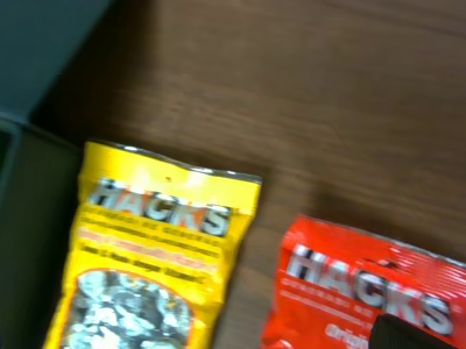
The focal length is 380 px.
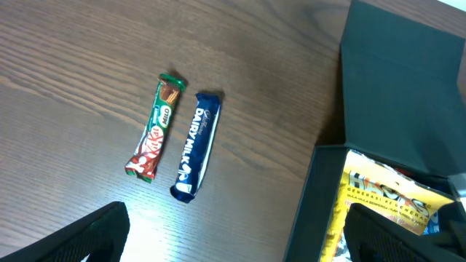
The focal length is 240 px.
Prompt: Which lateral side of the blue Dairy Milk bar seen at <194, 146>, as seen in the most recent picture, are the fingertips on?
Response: right

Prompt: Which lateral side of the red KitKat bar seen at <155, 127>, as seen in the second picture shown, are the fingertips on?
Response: right

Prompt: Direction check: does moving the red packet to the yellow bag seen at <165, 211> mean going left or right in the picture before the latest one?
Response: left

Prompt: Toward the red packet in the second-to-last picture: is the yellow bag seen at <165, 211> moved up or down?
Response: down

